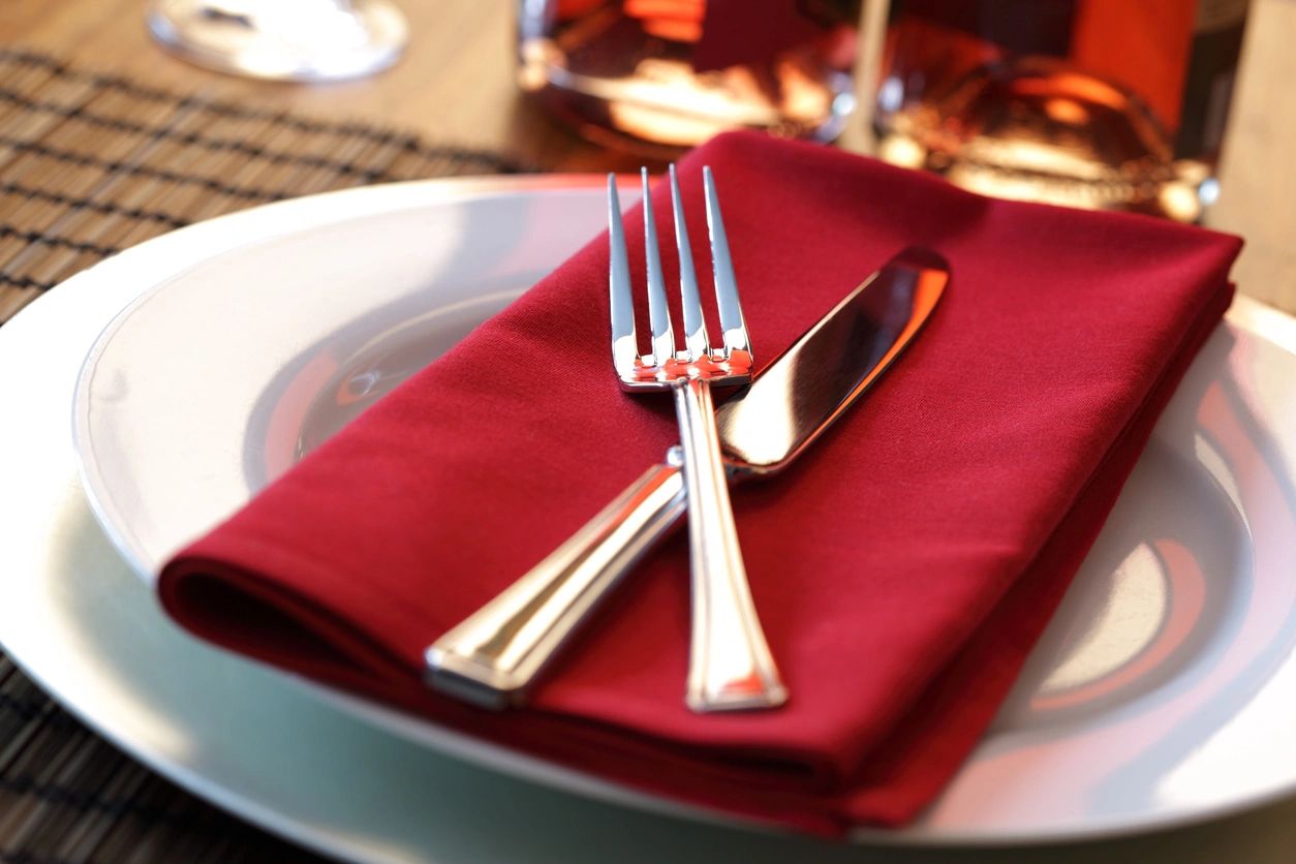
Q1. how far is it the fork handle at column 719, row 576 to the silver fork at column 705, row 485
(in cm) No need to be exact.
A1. Approximately 3 centimeters

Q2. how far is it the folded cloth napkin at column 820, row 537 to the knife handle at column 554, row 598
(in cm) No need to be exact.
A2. Approximately 6 centimeters

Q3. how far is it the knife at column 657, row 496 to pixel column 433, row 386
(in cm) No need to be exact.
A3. Approximately 5 centimeters

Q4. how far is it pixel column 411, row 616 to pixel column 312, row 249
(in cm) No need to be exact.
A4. Approximately 16 centimeters

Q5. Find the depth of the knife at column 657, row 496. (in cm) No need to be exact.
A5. Approximately 42 centimeters

